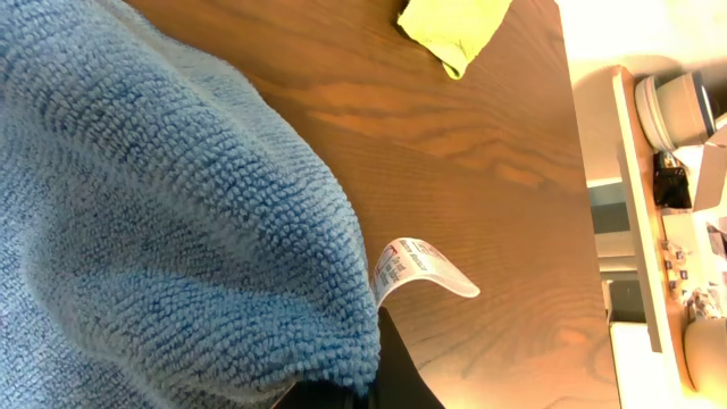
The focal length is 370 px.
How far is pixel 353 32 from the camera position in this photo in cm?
27.6

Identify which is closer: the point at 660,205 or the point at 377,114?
the point at 377,114

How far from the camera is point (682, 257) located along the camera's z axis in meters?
0.755

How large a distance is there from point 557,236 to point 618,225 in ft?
1.673

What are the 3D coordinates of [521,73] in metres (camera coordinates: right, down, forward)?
(0.206, -0.165, 0.466)

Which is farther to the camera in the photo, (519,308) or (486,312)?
(519,308)

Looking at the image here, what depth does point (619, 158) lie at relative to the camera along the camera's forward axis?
80.8 centimetres

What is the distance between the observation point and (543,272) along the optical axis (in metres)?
0.410

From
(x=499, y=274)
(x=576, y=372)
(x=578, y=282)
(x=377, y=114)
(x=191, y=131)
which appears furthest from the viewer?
(x=578, y=282)

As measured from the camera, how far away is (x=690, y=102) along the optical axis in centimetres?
80.9

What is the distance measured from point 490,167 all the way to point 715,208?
78.1 centimetres

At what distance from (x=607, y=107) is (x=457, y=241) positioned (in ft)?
2.625

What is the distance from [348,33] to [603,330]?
0.511 meters

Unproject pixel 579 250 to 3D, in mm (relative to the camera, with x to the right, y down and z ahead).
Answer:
(295, 64, 491)

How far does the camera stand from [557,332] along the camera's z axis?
408mm

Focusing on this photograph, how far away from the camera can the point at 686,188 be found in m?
0.835

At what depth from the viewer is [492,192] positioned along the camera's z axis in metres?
0.367

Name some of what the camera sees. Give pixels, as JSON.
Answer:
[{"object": "blue cloth", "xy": [170, 205]}, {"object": "tag", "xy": [426, 264]}]
